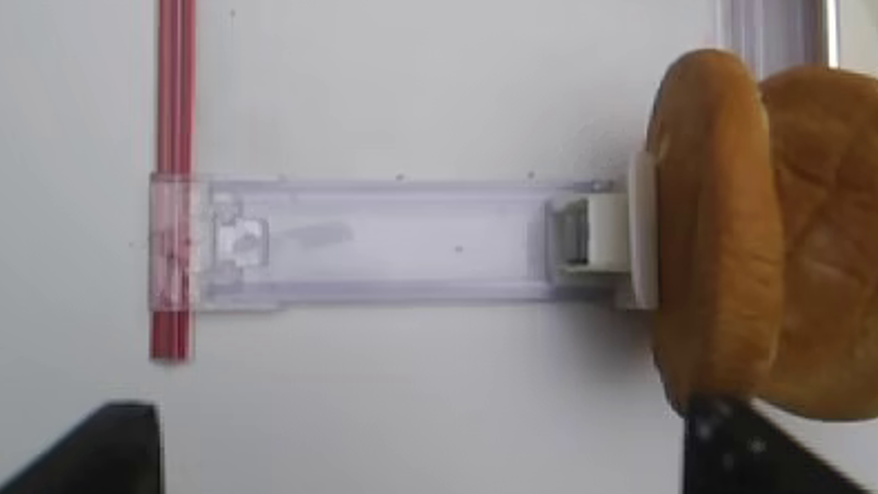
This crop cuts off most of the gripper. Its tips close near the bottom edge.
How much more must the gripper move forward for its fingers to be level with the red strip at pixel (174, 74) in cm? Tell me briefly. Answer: 20.5 centimetres in the pointing direction.
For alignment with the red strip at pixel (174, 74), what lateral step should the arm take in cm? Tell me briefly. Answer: Looks like 6.8 centimetres to the left.
